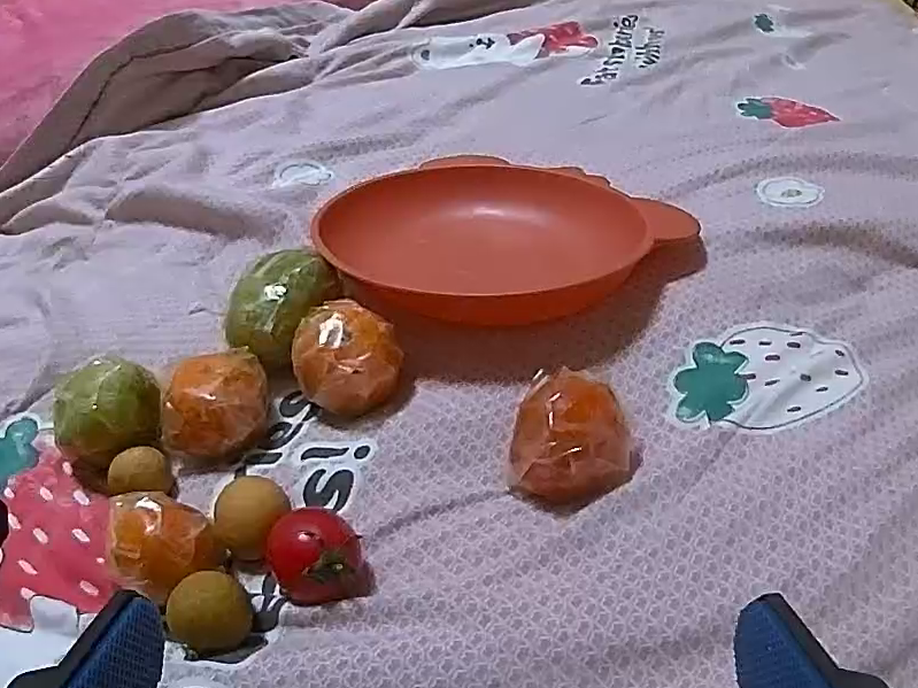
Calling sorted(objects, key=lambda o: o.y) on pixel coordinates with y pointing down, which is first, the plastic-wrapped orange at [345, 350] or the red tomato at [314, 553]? the plastic-wrapped orange
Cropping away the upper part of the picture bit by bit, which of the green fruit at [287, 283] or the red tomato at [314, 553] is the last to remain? the red tomato
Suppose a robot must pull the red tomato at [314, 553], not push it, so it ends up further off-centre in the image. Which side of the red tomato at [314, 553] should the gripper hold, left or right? left
